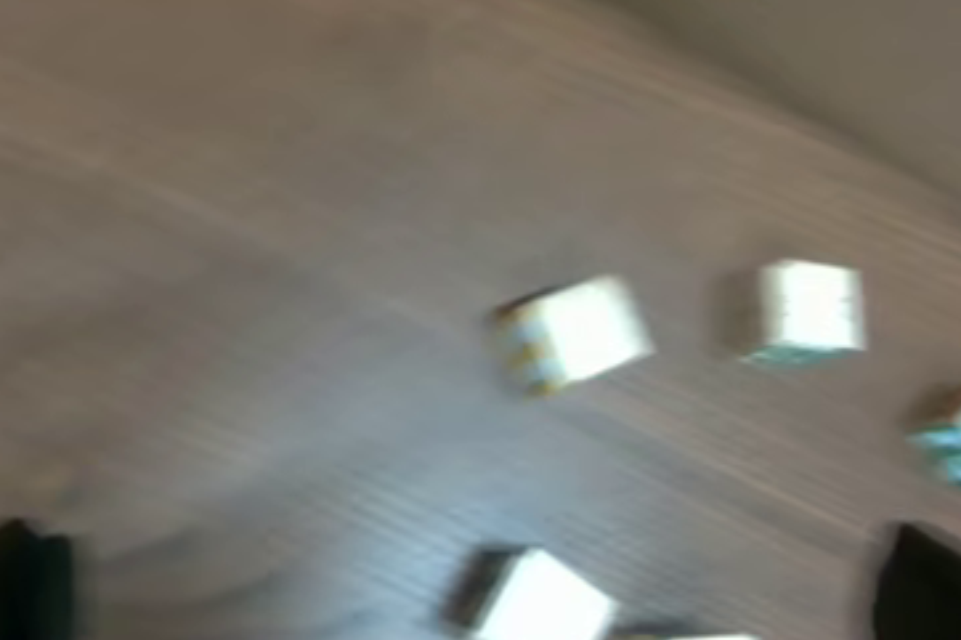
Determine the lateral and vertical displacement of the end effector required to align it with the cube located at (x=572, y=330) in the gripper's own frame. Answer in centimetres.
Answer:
4.3 centimetres to the right, then 7.1 centimetres down.
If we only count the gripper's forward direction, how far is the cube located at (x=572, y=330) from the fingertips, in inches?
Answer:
6.8 inches.
